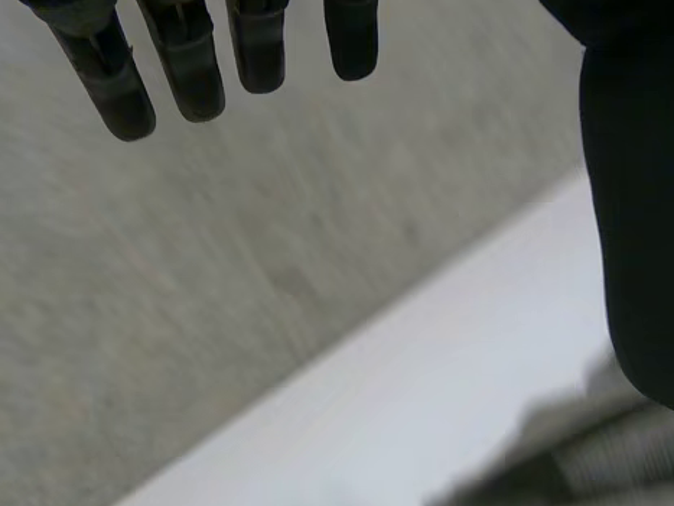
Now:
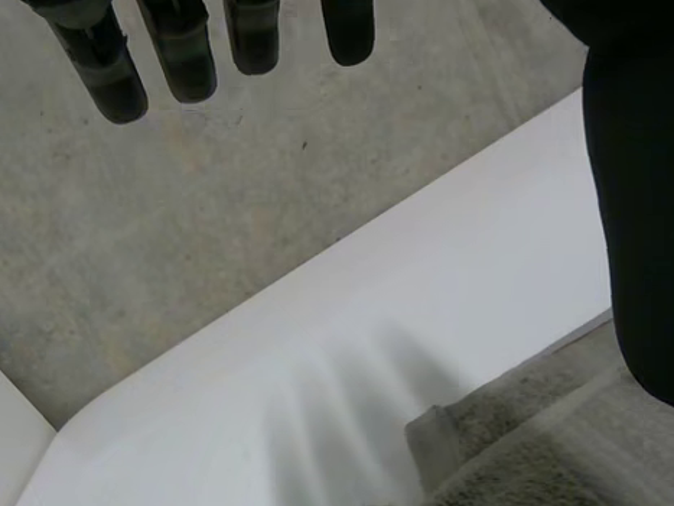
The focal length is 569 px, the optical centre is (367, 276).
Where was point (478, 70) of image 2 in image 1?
[270, 323]
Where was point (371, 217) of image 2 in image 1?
[174, 459]
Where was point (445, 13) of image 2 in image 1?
[239, 281]
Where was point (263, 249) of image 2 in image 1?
[63, 503]
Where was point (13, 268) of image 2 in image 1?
out of view
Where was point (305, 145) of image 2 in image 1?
[108, 402]
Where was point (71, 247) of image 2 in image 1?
out of view
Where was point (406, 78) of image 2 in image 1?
[205, 336]
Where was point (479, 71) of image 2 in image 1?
[271, 324]
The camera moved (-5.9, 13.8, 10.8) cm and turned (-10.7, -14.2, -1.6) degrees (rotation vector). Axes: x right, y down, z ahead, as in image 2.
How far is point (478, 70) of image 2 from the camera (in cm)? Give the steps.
Match in image 1: (270, 323)
Lens distortion: small
With the camera's turn undone = (270, 323) rotated by (10.7, 14.2, 1.6) degrees = (413, 215)
Shift in y = 215 − 70 = 145 px
Pixels from centre = 215 − 276 = -61 px
Depth = (focal length × move down − pixels from centre × move ahead) / shift = (569 × 13.8 − (-61) × 10.8) / 145 = (7852.2 − (-658.8)) / 145 = 8511 / 145 = 58.7 cm
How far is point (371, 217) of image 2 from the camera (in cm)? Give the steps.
Match in image 1: (174, 459)
Lens distortion: small
With the camera's turn undone = (174, 459) rotated by (10.7, 14.2, 1.6) degrees = (323, 338)
Shift in y = 338 − 217 = 121 px
Pixels from centre = 338 − 276 = 62 px
Depth = (focal length × move down − pixels from centre × move ahead) / shift = (569 × 13.8 − 62 × 10.8) / 121 = (7852.2 − 669.6) / 121 = 7182.6 / 121 = 59.4 cm
